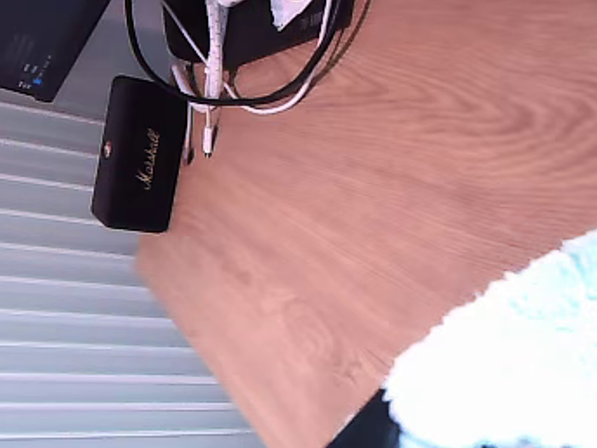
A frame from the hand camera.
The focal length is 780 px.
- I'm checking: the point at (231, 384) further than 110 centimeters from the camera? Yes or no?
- no
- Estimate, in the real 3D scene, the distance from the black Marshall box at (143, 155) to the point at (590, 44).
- about 58.8 centimeters
